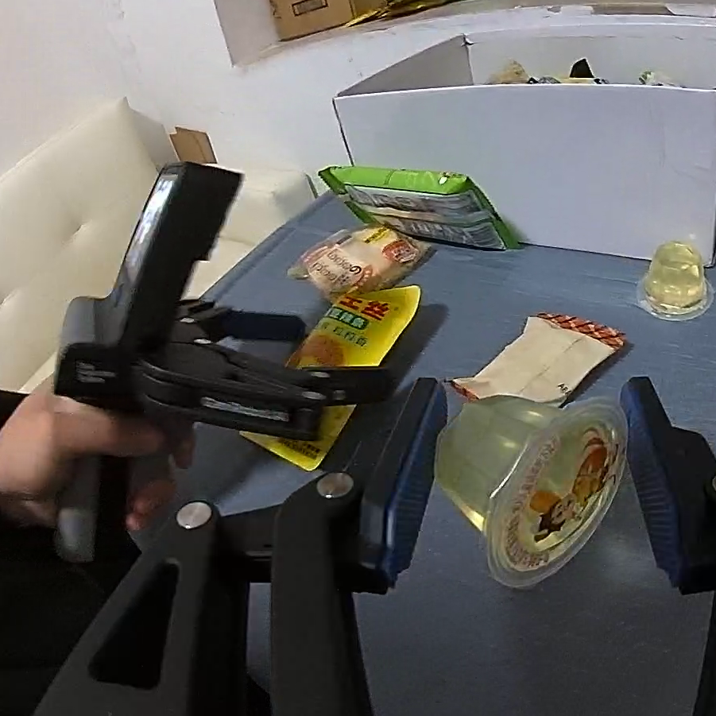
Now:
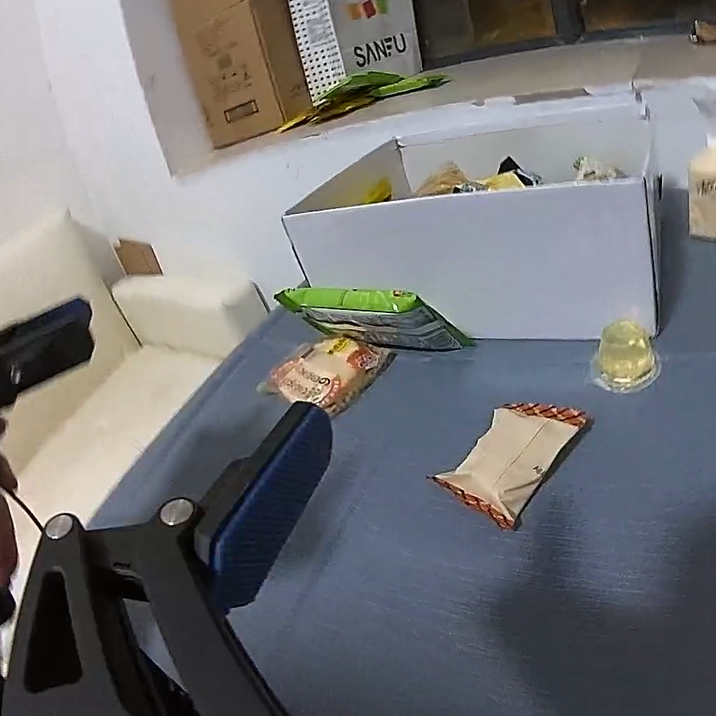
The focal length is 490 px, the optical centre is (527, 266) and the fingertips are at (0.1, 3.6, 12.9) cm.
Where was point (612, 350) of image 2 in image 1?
[663, 272]
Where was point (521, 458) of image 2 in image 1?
[547, 373]
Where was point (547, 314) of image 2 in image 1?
[600, 225]
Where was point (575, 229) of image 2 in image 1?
[640, 135]
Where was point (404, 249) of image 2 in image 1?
[458, 136]
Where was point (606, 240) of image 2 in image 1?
[671, 153]
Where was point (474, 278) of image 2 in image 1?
[527, 175]
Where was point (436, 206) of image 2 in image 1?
[497, 93]
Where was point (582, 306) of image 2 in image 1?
[636, 222]
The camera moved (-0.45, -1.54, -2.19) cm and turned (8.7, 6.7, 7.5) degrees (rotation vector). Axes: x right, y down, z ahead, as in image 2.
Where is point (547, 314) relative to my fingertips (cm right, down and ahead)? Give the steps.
In image 1: (600, 225)
Lens distortion: small
Without the rotation = (600, 225) rotated by (-8.7, -6.7, -7.5) degrees = (541, 294)
Parallax in y = 294 - 314 = -20 px
Pixels from centre = 294 - 266 = 28 px
Depth = (focal length * move down - pixels from centre * move ahead) / parallax = (490 * (-1.54) - 28 * (-2.19)) / (-20) = (-754.6 - (-61.32)) / (-20) = -693.28 / (-20) = 34.7 cm
Right of the camera = (x - centre x) * depth / focal length = (547 - 527) * 34.7 / 490 = 1.4 cm
Down from the camera = (y - centre y) * depth / focal length = (314 - 266) * 34.7 / 490 = 3.4 cm
From the fingertips = (right, down, depth) - fingertips = (1.4, 3.4, 34.7) - (0.1, 3.6, 12.9) = (1.3, -0.2, 21.8) cm
Between the fingers? no
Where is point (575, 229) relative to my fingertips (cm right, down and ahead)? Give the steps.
In image 1: (640, 135)
Lens distortion: too large to triangulate
Depth ≈ 29.7 cm
Right of the camera = (x - centre x) * depth / focal length = (575 - 527) * 29.7 / 490 = 2.9 cm
Down from the camera = (y - centre y) * depth / focal length = (229 - 266) * 29.7 / 490 = -2.2 cm
From the fingertips = (right, down, depth) - fingertips = (2.9, -2.2, 29.7) - (0.1, 3.6, 12.9) = (2.8, -5.8, 16.8) cm
Between the fingers? no
